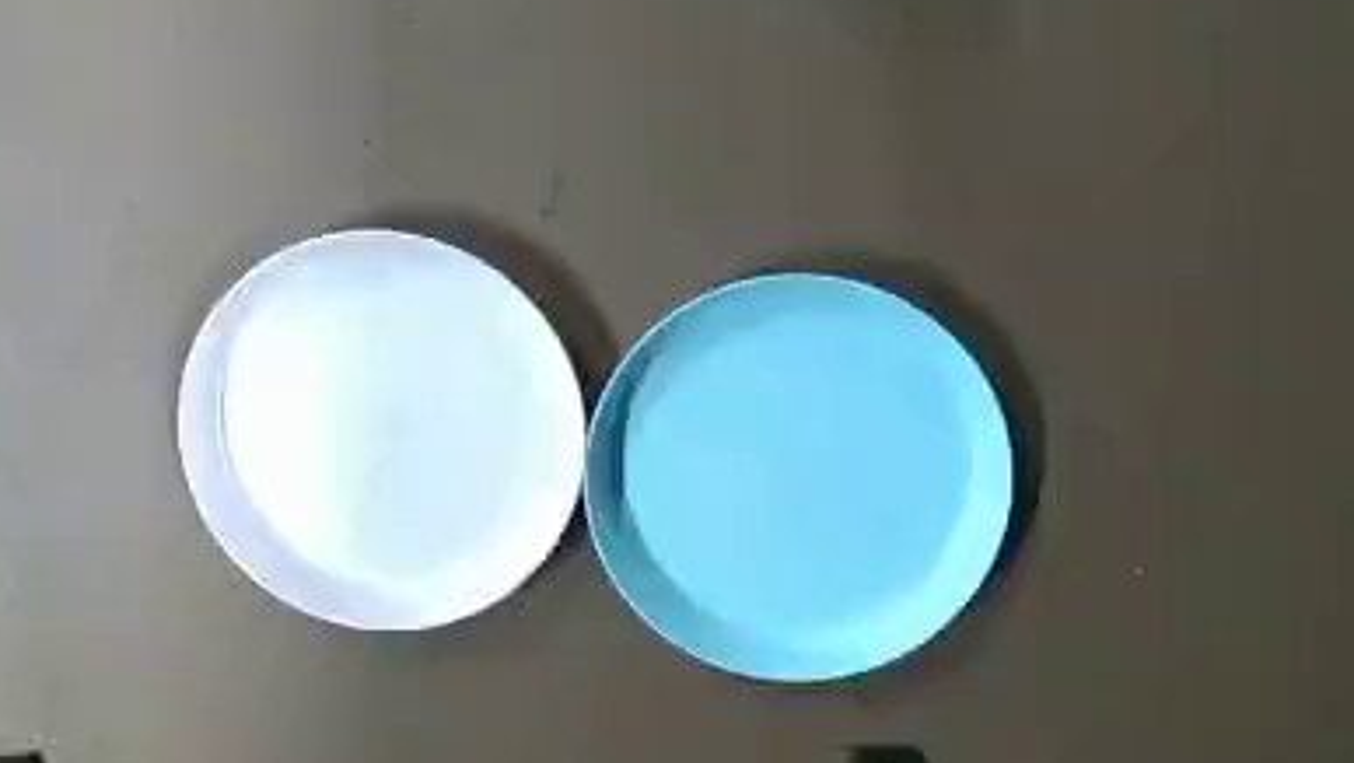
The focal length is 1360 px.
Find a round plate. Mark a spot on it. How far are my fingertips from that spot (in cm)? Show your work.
Where the fingertips would meet: at (462, 760), depth ≈ 15.6 cm
Round plate: at (379, 421), depth ≈ 61.6 cm
Ahead = object depth − fingertip depth = 61.6 − 15.6 = 46.0 cm
Right of the fingertips ≈ -6.3 cm
Down from the fingertips ≈ 0.7 cm
Distance = √(ahead² + right² + down²) = √(46.0² + (-6.3)² + 0.7²) = 46.4 cm
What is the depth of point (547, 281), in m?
0.600
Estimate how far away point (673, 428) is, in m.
0.602
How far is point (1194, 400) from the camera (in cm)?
57.9
